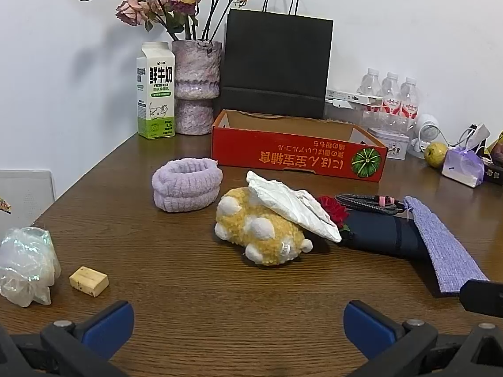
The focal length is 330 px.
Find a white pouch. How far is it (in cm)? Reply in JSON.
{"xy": [294, 206], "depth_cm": 31.9}
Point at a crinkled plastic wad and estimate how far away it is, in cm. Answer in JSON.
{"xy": [27, 265], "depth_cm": 22.0}
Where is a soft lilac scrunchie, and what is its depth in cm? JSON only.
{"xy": [187, 185], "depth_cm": 38.9}
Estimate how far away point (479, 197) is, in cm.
59.8
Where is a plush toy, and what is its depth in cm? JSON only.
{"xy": [263, 232], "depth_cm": 29.9}
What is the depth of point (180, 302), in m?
0.271
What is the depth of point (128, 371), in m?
0.203
